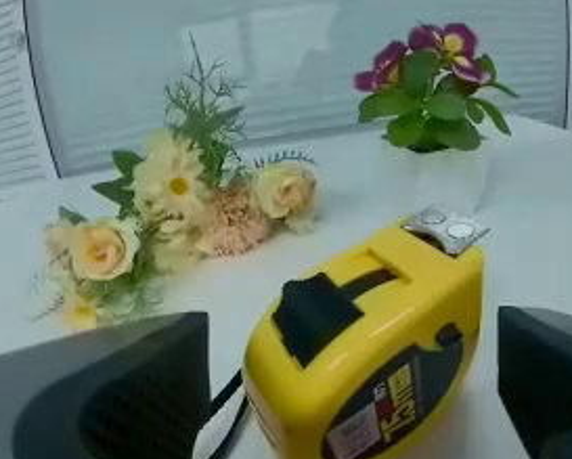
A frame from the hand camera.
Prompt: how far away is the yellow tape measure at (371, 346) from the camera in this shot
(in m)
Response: 0.072 metres.

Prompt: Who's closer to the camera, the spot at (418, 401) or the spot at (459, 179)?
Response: The spot at (418, 401).

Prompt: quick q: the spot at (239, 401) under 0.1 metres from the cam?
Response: No.

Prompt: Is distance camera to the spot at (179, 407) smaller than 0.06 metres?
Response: No.

